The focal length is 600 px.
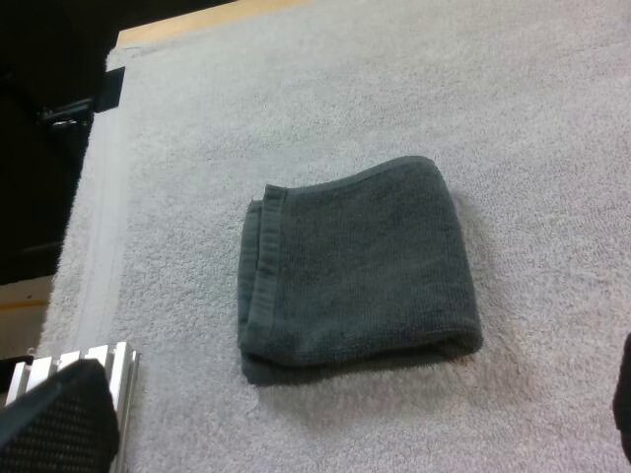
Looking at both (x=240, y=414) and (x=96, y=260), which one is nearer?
(x=240, y=414)

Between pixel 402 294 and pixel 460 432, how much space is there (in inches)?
3.18

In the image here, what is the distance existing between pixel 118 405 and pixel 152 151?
25.1 centimetres

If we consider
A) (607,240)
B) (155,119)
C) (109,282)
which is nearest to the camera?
(607,240)

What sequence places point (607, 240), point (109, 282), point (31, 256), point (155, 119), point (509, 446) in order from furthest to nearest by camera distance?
point (31, 256) > point (155, 119) > point (109, 282) > point (607, 240) > point (509, 446)

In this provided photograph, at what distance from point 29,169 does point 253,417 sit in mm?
971

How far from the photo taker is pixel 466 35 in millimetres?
535

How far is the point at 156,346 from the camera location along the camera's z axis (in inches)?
15.48

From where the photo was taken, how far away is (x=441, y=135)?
46.1 cm

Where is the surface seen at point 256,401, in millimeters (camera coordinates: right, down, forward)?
(-42, 90, 350)

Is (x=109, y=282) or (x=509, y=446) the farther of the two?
(x=109, y=282)

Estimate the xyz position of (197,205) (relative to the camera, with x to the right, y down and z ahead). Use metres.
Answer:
(-0.102, -0.033, 0.472)

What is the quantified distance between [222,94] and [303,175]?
0.151 meters

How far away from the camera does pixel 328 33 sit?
1.926 ft

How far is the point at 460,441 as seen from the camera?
31.0 centimetres

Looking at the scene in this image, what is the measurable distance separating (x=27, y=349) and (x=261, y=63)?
967 millimetres

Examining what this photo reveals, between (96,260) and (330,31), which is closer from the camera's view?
(96,260)

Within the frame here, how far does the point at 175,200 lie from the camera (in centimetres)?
48.1

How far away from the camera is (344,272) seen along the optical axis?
0.371 meters

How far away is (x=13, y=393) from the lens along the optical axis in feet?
1.236

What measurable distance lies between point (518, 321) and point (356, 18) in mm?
374

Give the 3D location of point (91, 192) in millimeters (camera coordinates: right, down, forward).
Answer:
(-200, -46, 511)

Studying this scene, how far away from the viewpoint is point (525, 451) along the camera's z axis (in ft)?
0.984
